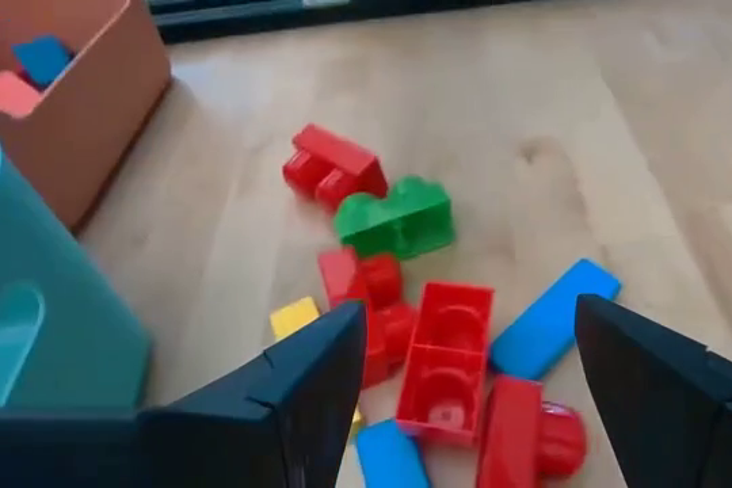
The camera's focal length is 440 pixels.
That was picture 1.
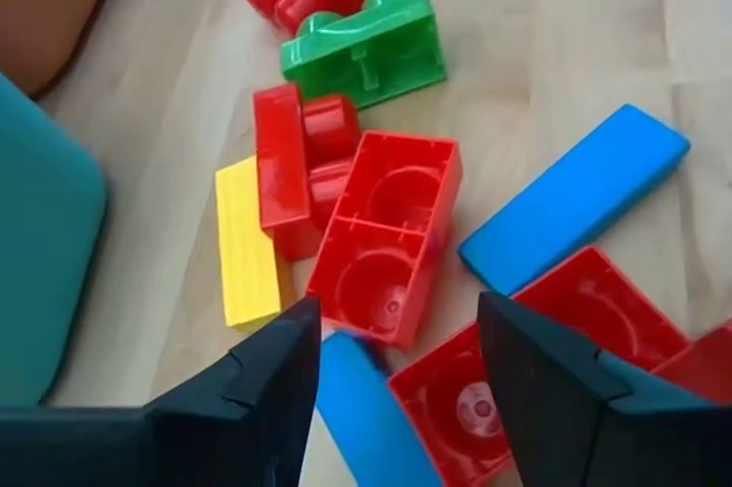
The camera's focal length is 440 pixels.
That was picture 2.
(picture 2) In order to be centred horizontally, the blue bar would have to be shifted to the left.
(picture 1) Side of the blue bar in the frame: right.
